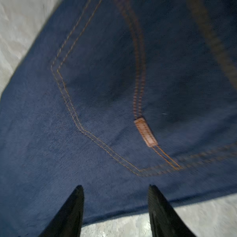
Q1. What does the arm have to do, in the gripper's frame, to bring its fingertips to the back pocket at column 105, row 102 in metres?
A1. left: 0.008, up: 0.037 and forward: 0.075

